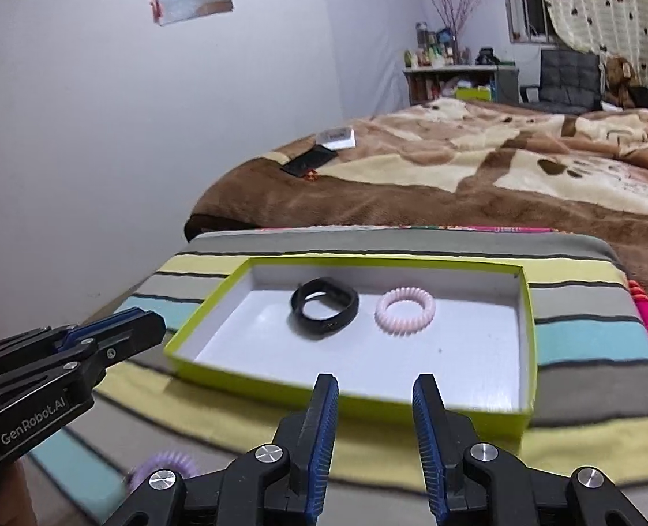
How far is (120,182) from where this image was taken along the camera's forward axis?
1.335 m

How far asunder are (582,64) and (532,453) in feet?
8.242

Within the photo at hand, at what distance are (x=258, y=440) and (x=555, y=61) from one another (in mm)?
2640

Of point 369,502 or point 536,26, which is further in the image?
point 536,26

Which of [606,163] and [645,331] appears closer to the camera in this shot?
[645,331]

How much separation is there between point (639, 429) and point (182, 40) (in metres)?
1.842

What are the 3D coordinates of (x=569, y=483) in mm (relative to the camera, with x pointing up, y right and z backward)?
(-49, 53, -53)

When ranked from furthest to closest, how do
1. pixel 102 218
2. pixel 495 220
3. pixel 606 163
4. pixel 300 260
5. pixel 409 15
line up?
1. pixel 409 15
2. pixel 102 218
3. pixel 606 163
4. pixel 495 220
5. pixel 300 260

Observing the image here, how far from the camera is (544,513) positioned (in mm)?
52

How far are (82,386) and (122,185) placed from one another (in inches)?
59.69

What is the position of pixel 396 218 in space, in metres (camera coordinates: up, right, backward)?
(0.076, 0.121, -0.589)

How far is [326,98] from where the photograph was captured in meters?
1.965

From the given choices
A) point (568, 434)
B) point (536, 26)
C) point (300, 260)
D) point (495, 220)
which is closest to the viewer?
point (568, 434)

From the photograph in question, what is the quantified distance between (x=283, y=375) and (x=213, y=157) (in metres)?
1.559

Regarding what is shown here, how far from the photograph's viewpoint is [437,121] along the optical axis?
46.63 inches

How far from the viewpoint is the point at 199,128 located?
1517mm

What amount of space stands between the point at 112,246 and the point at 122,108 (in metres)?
0.596

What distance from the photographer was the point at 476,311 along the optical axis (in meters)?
0.278

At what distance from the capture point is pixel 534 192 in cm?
60.1

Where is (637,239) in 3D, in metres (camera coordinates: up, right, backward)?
(0.053, 0.500, -0.407)

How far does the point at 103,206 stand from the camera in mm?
1307

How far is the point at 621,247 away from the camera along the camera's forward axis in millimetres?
389

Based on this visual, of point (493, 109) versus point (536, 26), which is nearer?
point (493, 109)
